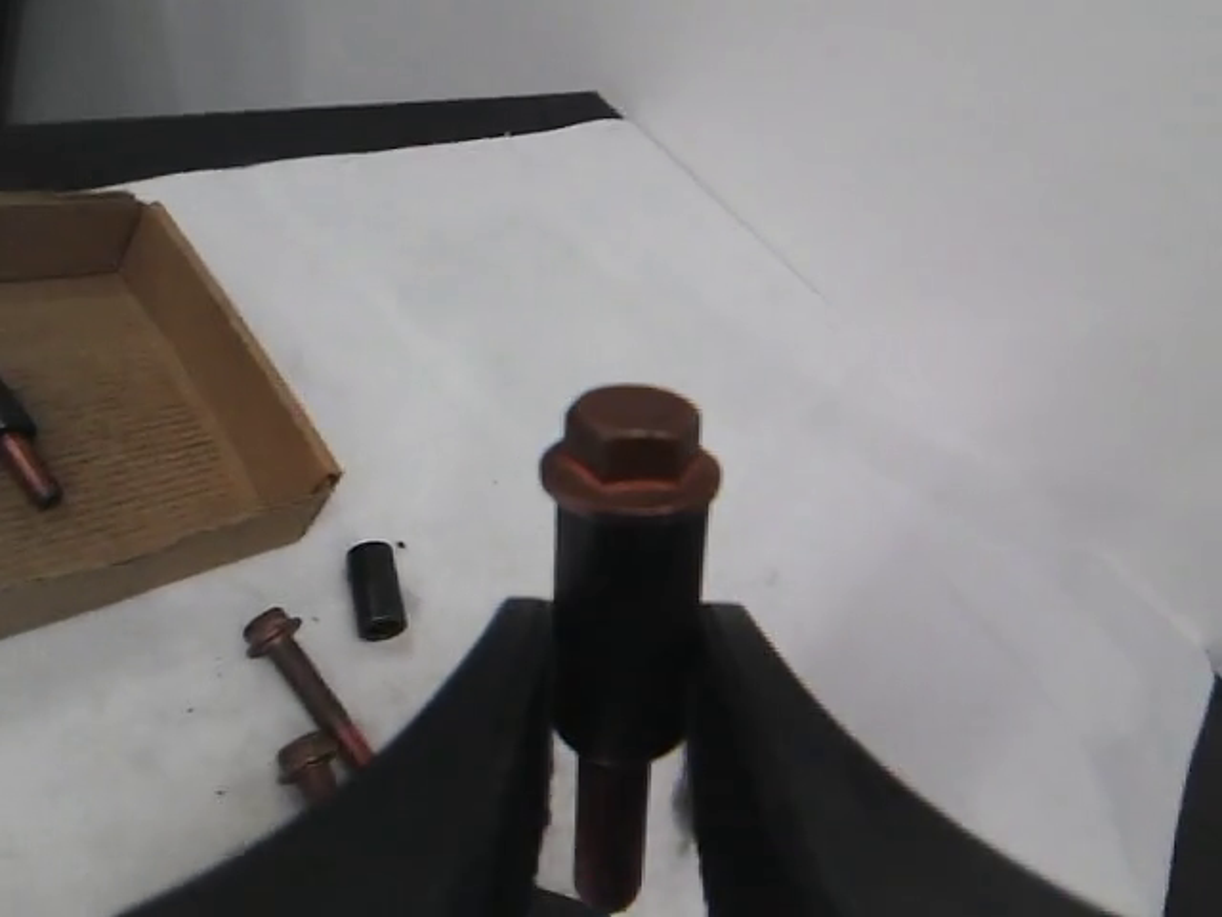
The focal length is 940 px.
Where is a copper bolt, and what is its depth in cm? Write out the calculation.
Position in the image: (270, 635)
Edge pixels: (257, 618), (367, 742)
Apparent size = √((367 − 257)² + (742 − 618)²) = 166 px
Physical size ≈ 5.5 cm
Depth = focal length × physical size / apparent size = 940 × 5.5 / 166 = 31.1 cm
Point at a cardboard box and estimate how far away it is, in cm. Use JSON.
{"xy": [184, 453], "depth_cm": 36.0}
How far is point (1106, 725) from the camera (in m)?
0.540
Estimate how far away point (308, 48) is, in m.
0.991
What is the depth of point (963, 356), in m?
0.688
